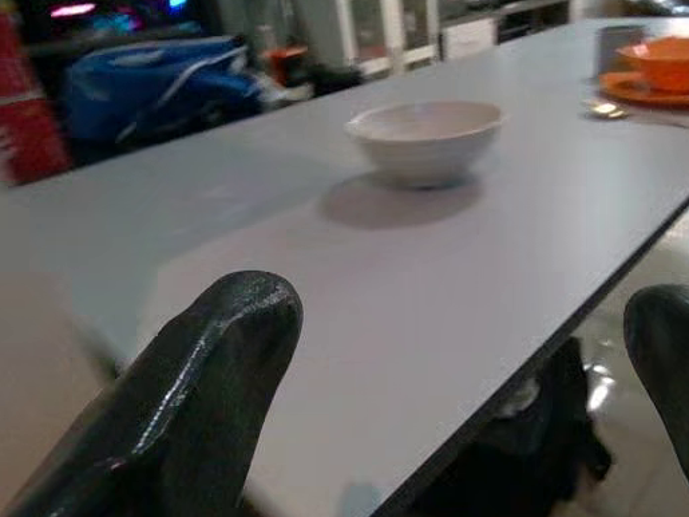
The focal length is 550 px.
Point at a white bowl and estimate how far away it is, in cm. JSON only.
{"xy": [402, 142], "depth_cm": 45.1}
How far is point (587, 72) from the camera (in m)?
0.890
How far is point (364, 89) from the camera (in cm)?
95.8
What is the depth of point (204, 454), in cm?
6.8
